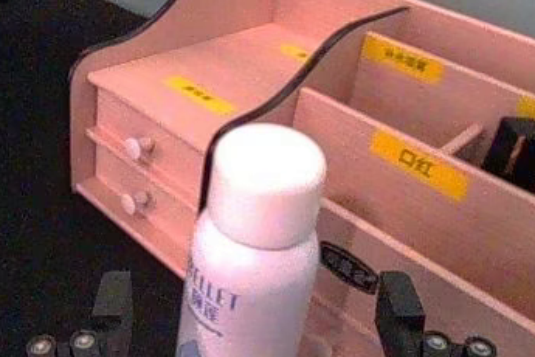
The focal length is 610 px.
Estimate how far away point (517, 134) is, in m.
0.274
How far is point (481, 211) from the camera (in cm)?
27.3
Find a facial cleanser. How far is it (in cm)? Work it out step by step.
Position in the image: (250, 270)
Edges: (188, 269), (312, 289)
Apparent size = sqrt((312 - 188)^2 + (289 - 269)^2) = 126 px
Physical size: about 4.0 cm
Depth = focal length * physical size / apparent size = 610 * 4.0 / 126 = 19.4 cm
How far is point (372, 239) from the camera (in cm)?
24.9
